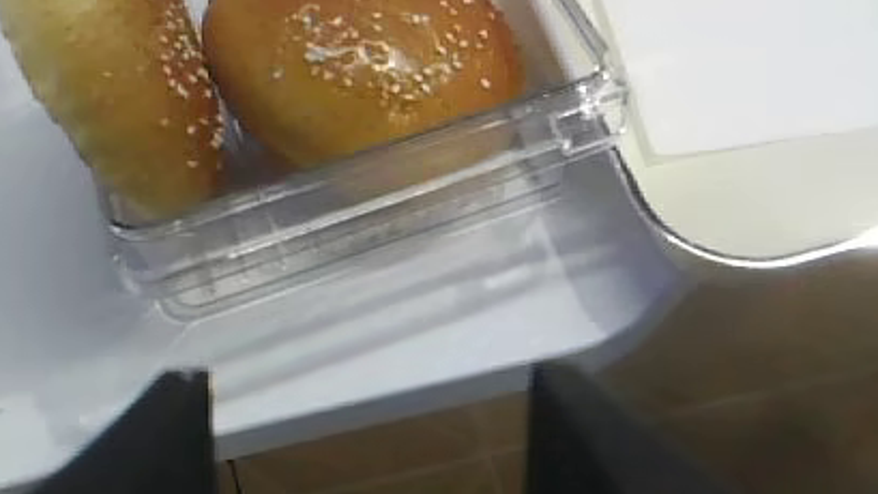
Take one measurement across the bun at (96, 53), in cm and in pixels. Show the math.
Real size: about 4.3 cm
Endpoints: (31, 87), (184, 10)
Size in pixels = sqrt((184 - 31)^2 + (87 - 10)^2) = 171 px
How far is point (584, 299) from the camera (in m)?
0.299
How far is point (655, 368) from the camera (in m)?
1.156
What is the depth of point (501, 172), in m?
0.277
